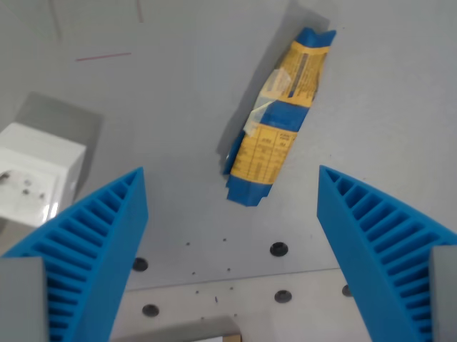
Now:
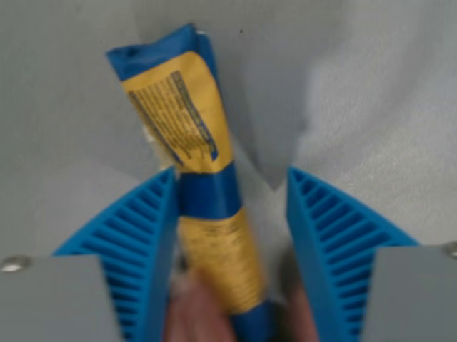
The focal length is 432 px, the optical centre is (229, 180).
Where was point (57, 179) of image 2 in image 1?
[209, 85]
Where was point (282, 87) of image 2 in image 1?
[353, 64]
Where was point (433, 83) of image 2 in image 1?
[431, 82]
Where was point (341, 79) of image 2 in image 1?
[385, 68]
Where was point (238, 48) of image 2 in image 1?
[337, 36]
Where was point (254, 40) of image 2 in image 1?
[347, 34]
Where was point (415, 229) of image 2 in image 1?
[398, 164]
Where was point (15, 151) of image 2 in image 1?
[192, 63]
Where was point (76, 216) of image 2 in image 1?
[211, 111]
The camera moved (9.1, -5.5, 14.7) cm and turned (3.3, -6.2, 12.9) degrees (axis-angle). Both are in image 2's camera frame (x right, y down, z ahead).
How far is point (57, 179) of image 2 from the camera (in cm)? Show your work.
Match in image 1: (209, 85)
Lens distortion: small
With the camera's turn undone = (209, 85) rotated by (-3.3, 6.2, -12.9) degrees = (238, 112)
Disparity in x = 238 − 57 = 181 px
Pixels from centre = 238 − 229 = 9 px
Depth = (focal length × move right − pixels from centre × move ahead) ÷ disparity = (432 × 9.1 − 9 × 14.7) ÷ 181 = (3931.2 − 132.3) ÷ 181 = 3798.9 ÷ 181 = 21.0 cm
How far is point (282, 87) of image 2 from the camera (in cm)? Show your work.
Match in image 1: (353, 64)
Lens distortion: small
With the camera's turn undone = (353, 64) rotated by (-3.3, 6.2, -12.9) degrees = (375, 56)
Disparity in x = 375 − 282 = 93 px
Pixels from centre = 375 − 229 = 146 px
Depth = (focal length × move right − pixels from centre × move ahead) ÷ disparity = (432 × 9.1 − 146 × 14.7) ÷ 93 = (3931.2 − 2146.2) ÷ 93 = 1785 ÷ 93 = 19.2 cm
